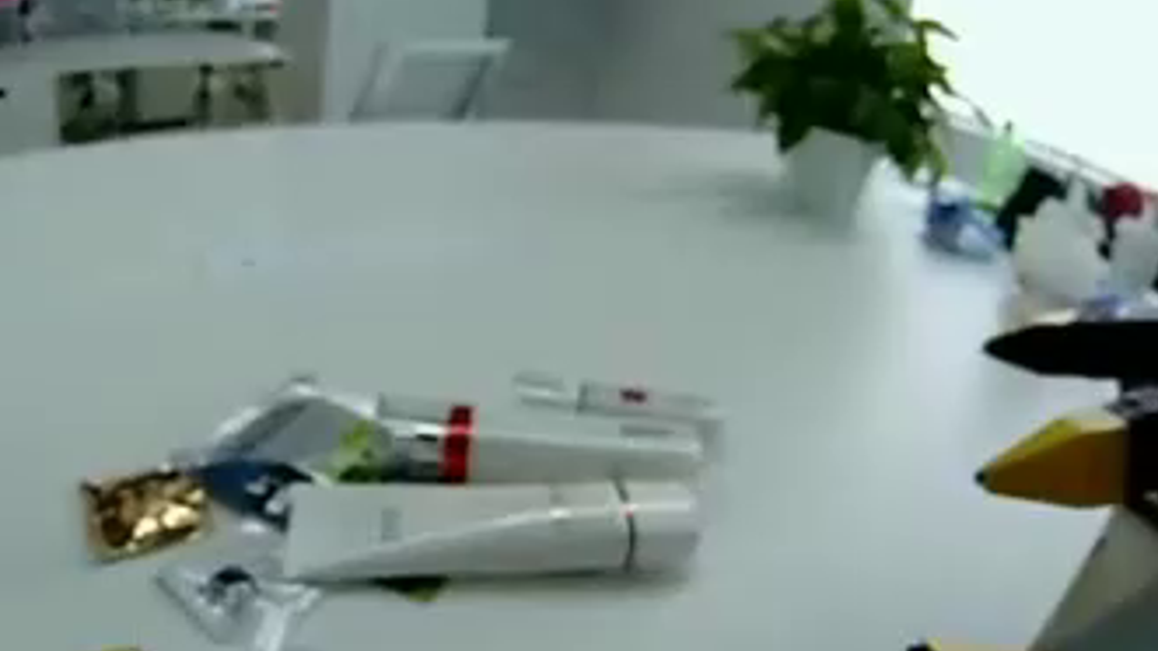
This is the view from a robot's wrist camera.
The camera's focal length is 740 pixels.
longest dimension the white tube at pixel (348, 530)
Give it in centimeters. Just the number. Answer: 18.8
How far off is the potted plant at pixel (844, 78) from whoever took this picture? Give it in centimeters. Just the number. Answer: 92.4
